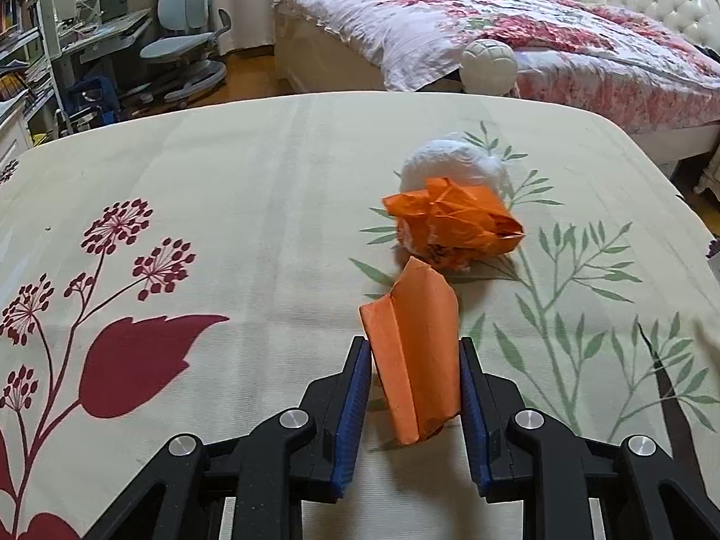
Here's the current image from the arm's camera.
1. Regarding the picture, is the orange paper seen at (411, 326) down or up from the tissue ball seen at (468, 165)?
Down.
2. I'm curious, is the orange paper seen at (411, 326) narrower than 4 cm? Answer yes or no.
Yes.
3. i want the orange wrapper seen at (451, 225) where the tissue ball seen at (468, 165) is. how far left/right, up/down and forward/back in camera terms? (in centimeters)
Right: 1.3 cm, up: 3.4 cm, forward: 3.4 cm.
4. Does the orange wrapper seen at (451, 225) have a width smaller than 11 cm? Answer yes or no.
Yes.
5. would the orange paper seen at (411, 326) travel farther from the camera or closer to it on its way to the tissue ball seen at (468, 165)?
Farther.
